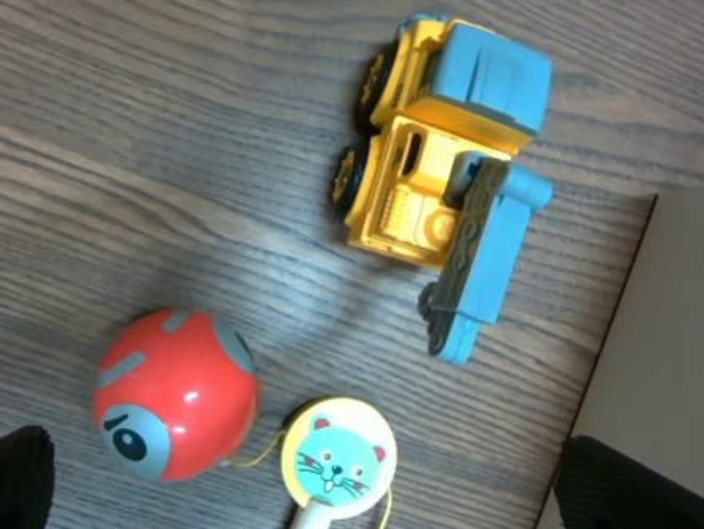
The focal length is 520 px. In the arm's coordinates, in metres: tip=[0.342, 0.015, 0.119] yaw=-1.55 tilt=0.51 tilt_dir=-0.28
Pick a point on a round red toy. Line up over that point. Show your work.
Round red toy: pixel (176, 381)
Spot straight below the gripper: (256, 356)
Error right in the image ≈ -0.029 m
Error up in the image ≈ 0.000 m
Image right, in the arm's axes = (cos(yaw), sin(yaw)) = (cos(-1.55), sin(-1.55)) = (0.021, -1.000)
Image up, in the arm's axes = (-sin(yaw), cos(yaw)) = (1.000, 0.021)
Move = error right · image right + error up · image up = -0.029 · (0.021, -1.000) + 0.000 · (1.000, 0.021) = (-0.001, 0.029) m
Goal = tip + move = (0.342, 0.015) + (-0.001, 0.029) = (0.341, 0.044) m
Length of the move = √((-0.001)² + 0.029²) = 0.029 m
Lined up before the move (within 0.02 m)? 0.029 ≥ 0.02, so no
